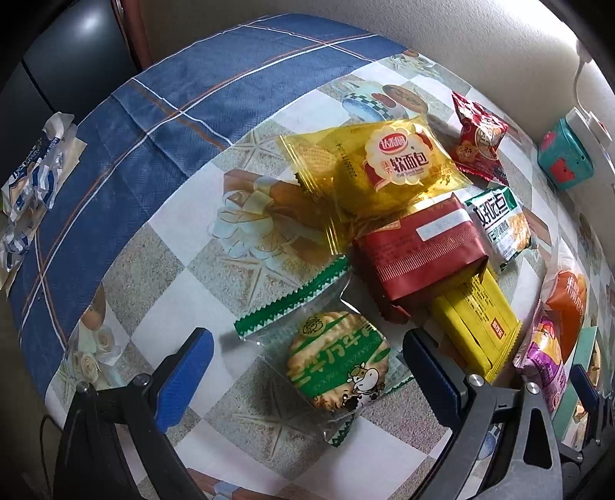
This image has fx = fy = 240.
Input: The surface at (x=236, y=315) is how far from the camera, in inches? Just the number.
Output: 4.9
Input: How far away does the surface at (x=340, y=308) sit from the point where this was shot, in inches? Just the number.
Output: 5.0
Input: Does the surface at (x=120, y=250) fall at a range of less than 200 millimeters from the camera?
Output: Yep
